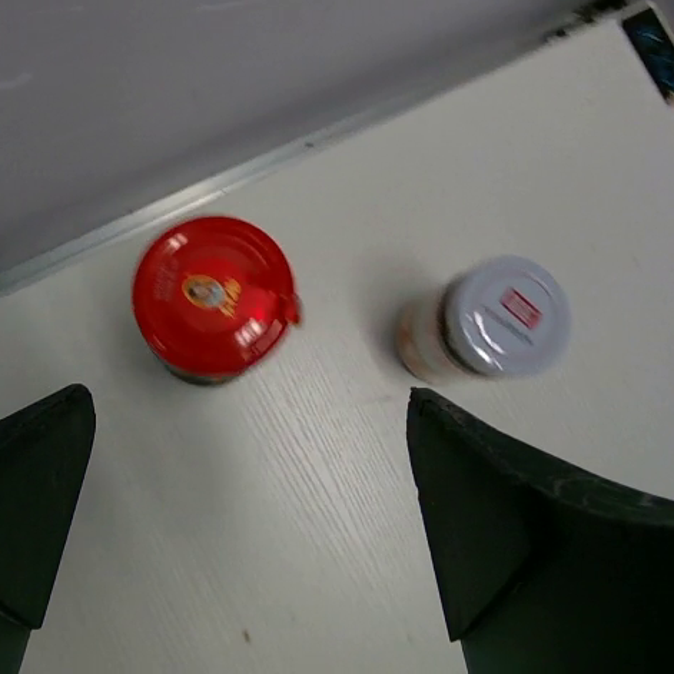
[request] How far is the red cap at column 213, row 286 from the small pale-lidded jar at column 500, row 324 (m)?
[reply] Close to 0.149 m.
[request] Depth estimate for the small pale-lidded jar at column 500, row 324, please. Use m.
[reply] The camera is 0.279 m from the small pale-lidded jar at column 500, row 324.
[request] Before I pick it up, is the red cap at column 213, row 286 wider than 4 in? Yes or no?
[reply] No
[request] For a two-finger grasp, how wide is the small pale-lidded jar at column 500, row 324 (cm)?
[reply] Maybe 5.6 cm.
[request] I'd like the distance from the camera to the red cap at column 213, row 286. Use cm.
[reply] Close to 22.2 cm.
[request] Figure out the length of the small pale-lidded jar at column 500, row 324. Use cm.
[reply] 9.9 cm or so.
